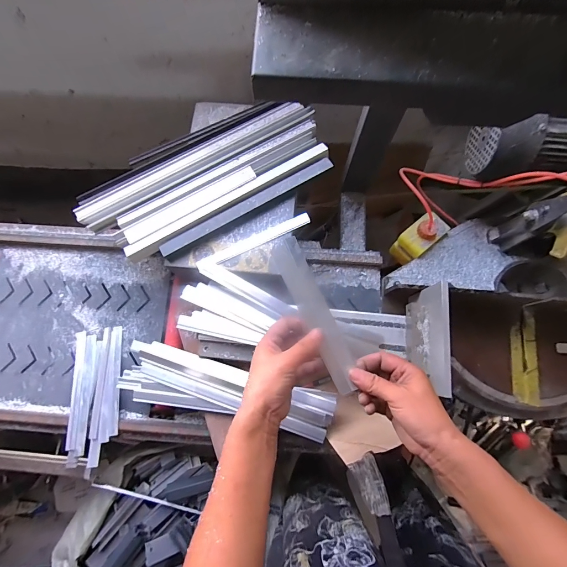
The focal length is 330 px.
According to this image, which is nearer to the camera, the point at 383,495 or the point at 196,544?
the point at 196,544

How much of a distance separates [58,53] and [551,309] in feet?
4.110

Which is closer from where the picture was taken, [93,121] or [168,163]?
[168,163]

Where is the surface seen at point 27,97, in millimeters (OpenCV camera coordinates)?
(-733, -533, 938)

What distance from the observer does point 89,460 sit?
1.974ft

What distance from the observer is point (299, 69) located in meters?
0.238

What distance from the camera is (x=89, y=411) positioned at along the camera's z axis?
2.037 feet

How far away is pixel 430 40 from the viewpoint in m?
0.244

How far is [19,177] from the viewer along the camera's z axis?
1.291 metres

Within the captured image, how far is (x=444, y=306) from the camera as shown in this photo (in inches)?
20.54

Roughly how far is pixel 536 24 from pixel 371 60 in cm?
13.0

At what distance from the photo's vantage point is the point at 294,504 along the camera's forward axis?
1.995 feet

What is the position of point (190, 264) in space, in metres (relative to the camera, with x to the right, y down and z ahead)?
(-0.168, -0.035, 0.592)

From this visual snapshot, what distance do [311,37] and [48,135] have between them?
122.3 centimetres

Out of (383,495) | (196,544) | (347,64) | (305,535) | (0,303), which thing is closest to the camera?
(347,64)

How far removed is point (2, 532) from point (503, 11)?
1818 millimetres

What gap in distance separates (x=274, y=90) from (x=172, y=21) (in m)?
0.652

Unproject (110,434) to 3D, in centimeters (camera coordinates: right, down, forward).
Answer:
(-32.2, 28.1, 60.8)

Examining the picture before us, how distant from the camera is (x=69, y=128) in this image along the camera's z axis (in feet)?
3.601

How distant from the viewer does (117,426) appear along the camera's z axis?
0.619 m

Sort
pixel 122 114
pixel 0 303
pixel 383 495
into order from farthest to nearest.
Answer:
pixel 122 114 → pixel 0 303 → pixel 383 495

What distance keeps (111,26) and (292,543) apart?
3.530 ft

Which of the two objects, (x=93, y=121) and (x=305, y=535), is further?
(x=93, y=121)
